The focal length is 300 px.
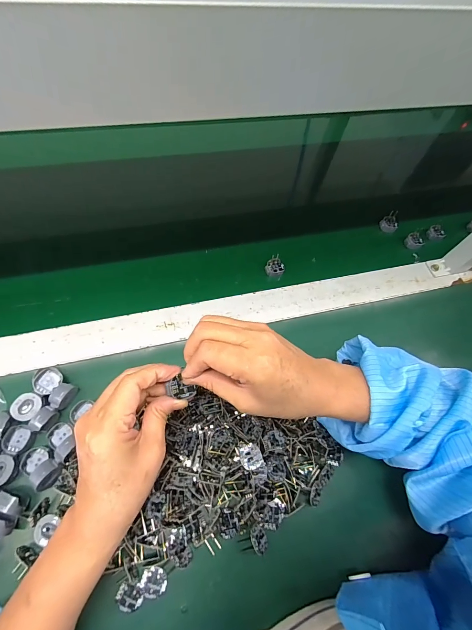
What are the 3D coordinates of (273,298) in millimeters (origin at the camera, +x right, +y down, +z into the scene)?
(54, -23, 431)

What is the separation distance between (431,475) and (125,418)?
0.902 ft

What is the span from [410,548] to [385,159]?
106.1cm

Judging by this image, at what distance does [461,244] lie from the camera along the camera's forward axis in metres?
0.45

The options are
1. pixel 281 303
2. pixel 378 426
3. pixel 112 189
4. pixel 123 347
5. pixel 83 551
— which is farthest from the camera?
pixel 112 189

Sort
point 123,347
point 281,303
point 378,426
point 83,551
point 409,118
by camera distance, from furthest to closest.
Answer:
point 409,118 → point 281,303 → point 123,347 → point 378,426 → point 83,551

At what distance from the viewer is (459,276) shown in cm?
47.6

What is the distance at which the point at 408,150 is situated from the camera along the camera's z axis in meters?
0.92

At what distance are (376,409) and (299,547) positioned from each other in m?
0.17

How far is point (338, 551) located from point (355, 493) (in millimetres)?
58

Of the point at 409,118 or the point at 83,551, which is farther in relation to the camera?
the point at 409,118

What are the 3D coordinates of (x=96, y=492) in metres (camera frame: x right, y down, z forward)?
(-0.099, 0.126, 0.217)

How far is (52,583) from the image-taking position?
21.2cm

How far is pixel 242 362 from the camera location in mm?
223

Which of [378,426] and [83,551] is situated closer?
[83,551]

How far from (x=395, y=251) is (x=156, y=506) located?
50.0 centimetres

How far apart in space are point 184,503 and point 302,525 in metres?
0.13

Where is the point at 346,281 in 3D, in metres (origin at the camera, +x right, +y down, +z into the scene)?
(0.164, -0.050, 0.453)

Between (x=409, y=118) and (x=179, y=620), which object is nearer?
(x=179, y=620)

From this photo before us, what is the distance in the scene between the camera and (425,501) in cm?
27.6

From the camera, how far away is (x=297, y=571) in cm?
30.0

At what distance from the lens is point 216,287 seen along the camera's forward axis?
439 mm

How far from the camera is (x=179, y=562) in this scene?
0.29 meters
